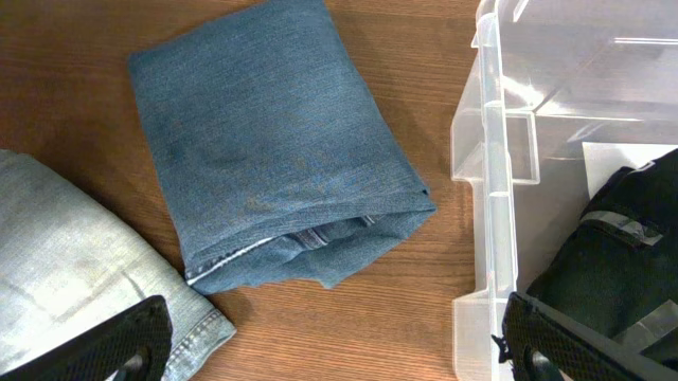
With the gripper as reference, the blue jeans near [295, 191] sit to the left.
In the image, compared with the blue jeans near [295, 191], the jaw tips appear lower.
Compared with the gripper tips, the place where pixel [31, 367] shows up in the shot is lower.
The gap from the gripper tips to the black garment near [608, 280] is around 0.231 meters.
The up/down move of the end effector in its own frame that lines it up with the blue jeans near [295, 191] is 0.039 meters down.
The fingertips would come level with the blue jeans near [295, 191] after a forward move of 0.156 meters.
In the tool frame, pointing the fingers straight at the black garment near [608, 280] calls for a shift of 0.183 meters to the right and 0.085 meters down.
